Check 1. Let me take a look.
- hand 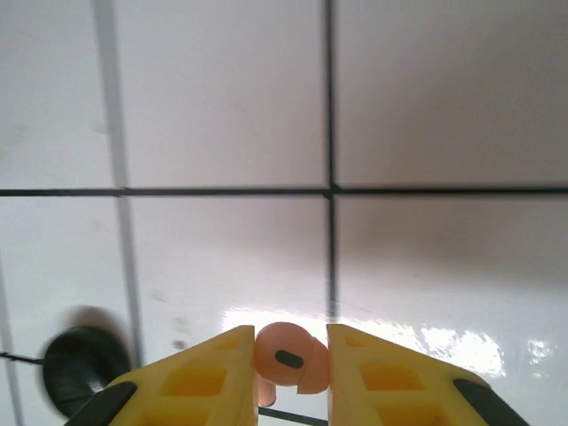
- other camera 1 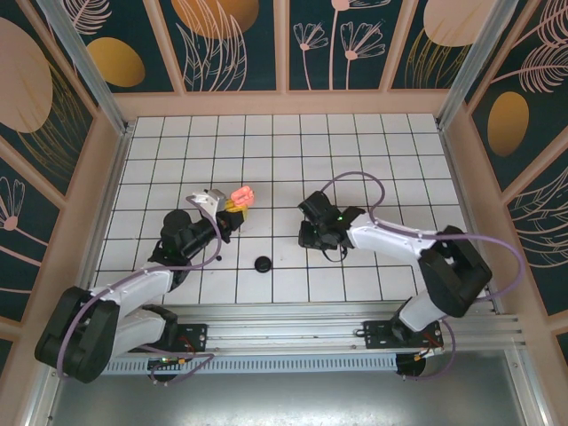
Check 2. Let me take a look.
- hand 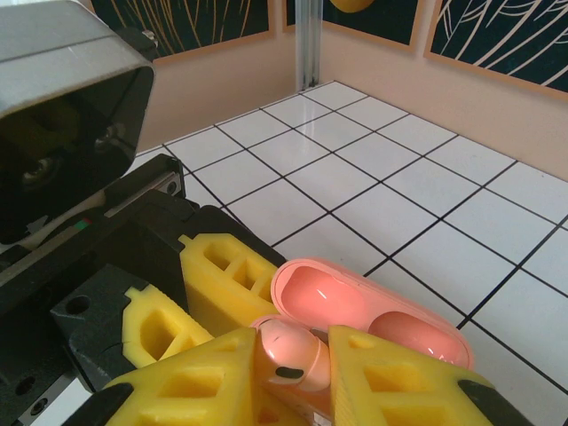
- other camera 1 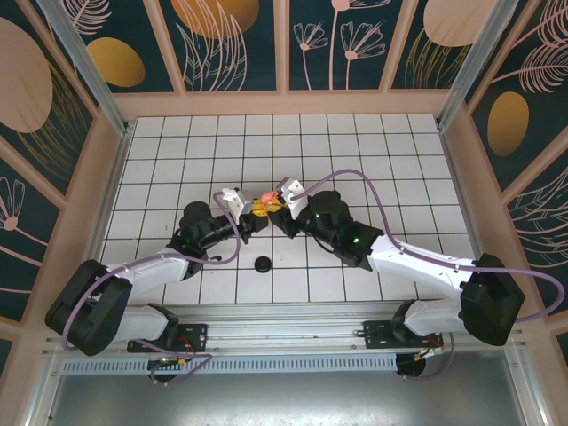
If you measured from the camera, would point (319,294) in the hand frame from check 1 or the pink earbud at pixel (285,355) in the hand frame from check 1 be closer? pink earbud at pixel (285,355) in the hand frame from check 1
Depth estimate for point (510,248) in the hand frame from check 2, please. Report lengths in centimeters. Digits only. 40.5
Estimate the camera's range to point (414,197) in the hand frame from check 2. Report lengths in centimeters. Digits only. 47.6
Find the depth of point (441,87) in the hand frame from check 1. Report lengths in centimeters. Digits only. 11.6
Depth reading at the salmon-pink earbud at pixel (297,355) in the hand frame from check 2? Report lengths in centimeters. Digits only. 8.1
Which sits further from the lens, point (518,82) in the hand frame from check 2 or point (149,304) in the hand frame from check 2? point (518,82) in the hand frame from check 2
